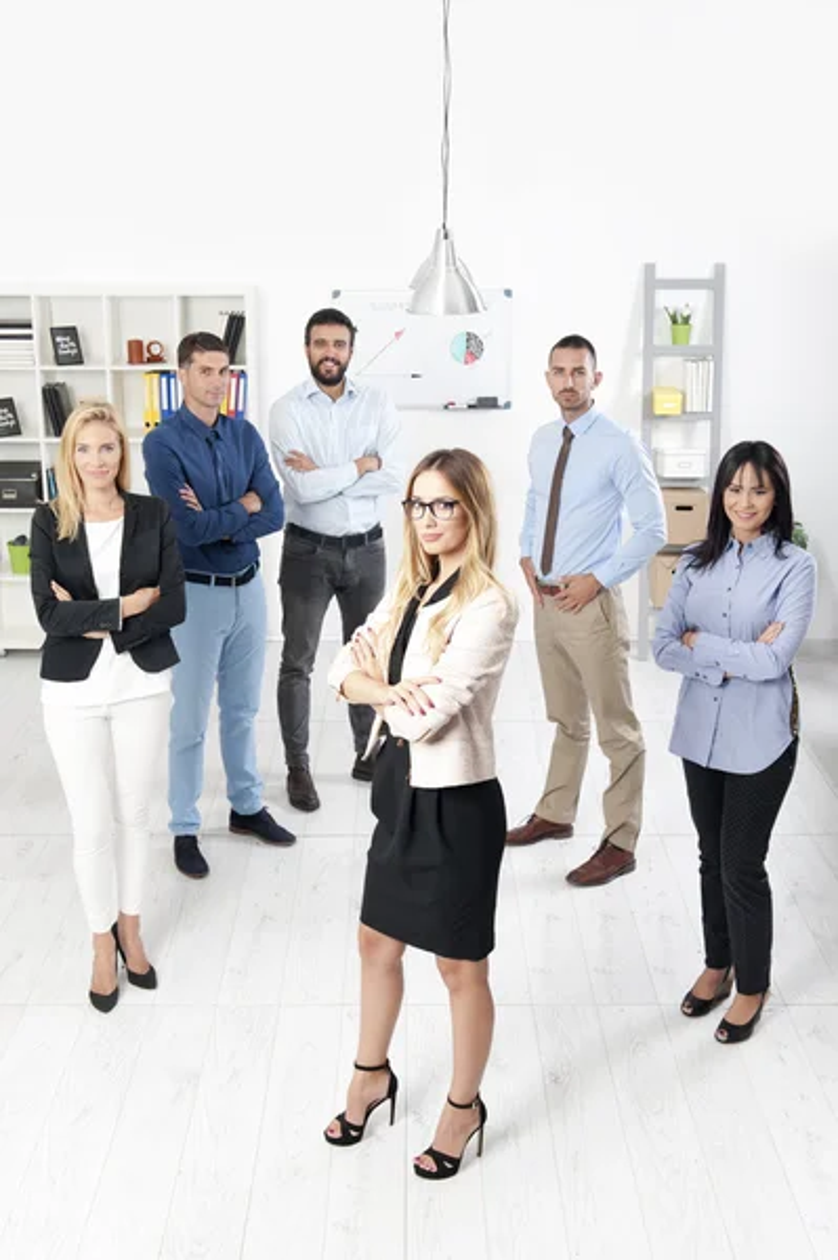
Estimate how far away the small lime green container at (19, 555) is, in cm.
733.4
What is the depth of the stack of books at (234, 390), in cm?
716.8
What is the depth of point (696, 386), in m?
7.129
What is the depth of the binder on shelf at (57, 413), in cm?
721.5
